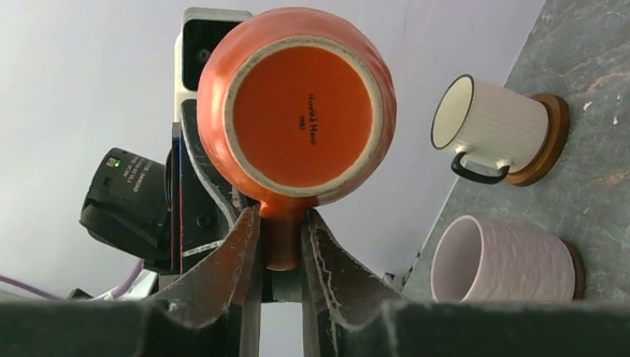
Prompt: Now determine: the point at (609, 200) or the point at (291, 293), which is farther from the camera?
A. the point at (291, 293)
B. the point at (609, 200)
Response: B

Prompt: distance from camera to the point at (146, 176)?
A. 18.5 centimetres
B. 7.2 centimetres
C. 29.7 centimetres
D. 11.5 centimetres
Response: C

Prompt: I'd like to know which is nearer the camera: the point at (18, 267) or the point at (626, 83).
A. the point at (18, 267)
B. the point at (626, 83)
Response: B

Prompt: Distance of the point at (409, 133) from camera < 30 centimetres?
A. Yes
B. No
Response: B

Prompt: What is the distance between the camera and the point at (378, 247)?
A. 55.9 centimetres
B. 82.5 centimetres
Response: B

